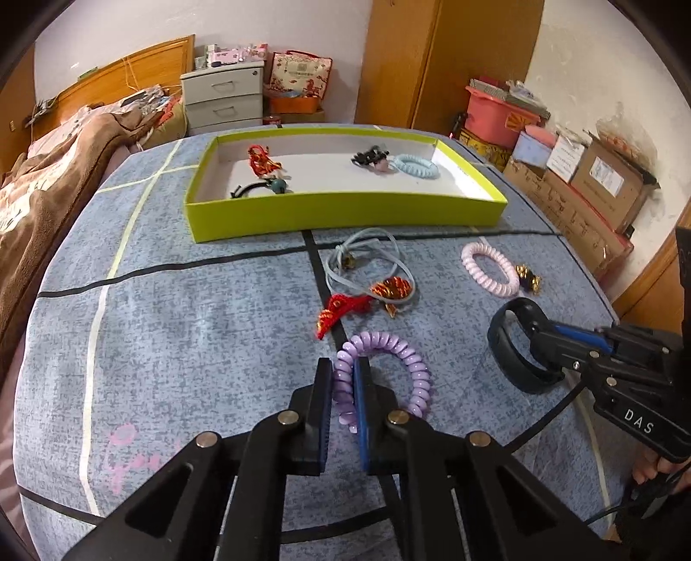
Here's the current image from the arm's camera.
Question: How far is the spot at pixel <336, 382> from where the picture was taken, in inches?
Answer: It's 4.6 inches away.

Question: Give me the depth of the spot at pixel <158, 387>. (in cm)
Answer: Close to 10.7 centimeters.

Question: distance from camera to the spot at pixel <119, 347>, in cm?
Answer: Approximately 11.3 centimeters.

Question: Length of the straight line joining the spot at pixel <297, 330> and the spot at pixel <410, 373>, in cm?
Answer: Approximately 6.3 centimeters.

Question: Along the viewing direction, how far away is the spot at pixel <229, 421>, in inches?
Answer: About 4.1 inches from the camera.

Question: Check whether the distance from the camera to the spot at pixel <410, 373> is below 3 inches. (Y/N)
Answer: N

